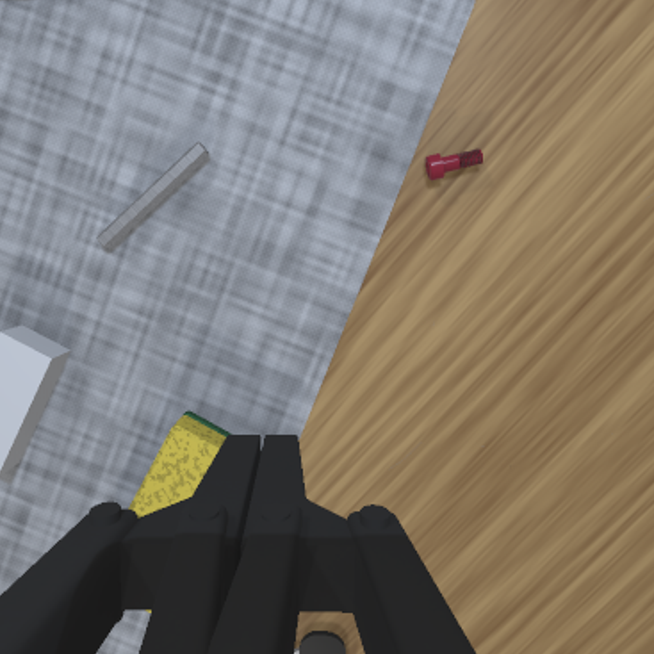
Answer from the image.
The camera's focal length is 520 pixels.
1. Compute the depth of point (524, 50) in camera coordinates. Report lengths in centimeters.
The camera is 25.0 centimeters from point (524, 50).
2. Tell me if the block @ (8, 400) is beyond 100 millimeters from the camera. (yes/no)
yes
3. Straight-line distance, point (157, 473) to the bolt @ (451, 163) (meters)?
The distance is about 0.212 meters.
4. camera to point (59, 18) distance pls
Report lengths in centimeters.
It's 25.0 centimeters away.
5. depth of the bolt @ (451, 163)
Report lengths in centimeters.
Around 25.0 centimeters.
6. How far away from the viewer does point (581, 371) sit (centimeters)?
It's 27.8 centimeters away.
